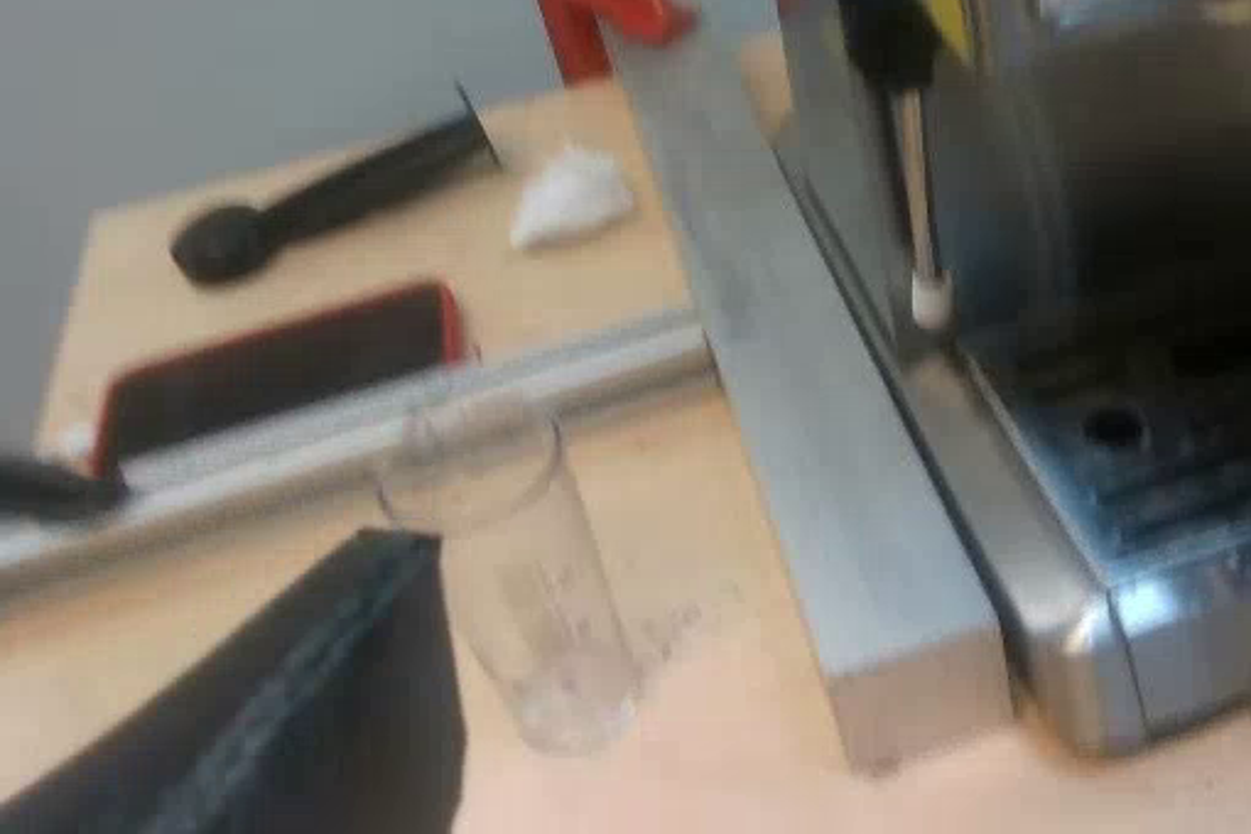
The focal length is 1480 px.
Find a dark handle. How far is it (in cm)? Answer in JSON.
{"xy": [405, 170], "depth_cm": 71.2}
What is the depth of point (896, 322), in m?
0.49
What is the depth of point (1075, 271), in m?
0.50
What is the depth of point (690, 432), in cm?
57.0
